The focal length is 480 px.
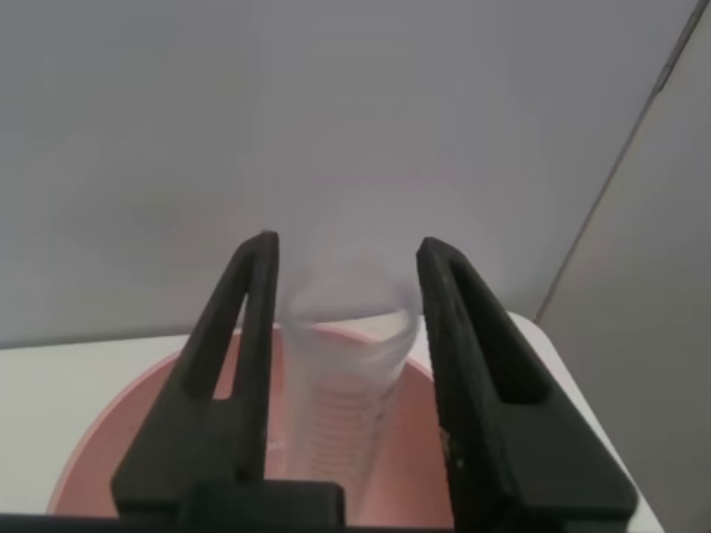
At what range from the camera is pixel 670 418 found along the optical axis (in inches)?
16.93

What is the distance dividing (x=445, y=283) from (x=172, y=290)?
20.0 cm

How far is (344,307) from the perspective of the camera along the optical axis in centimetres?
30.0

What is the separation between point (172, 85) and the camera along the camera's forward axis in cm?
18.8

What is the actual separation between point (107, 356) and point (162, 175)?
0.121 m

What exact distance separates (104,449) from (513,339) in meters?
0.147

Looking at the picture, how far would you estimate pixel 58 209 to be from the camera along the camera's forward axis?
0.702 ft

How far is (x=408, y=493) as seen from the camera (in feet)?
0.673

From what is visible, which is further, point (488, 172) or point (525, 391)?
point (488, 172)

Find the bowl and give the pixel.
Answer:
[119,443]

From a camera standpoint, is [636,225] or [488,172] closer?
[488,172]

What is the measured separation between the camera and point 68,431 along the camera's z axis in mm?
231

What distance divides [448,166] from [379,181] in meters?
0.035

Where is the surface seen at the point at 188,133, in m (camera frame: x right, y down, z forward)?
(-0.073, -0.058, 0.203)

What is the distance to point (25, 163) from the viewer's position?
19.6 cm

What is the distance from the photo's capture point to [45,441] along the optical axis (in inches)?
8.88

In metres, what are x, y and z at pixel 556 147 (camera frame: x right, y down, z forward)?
(0.100, -0.060, 0.252)

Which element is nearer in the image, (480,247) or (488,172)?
(488,172)
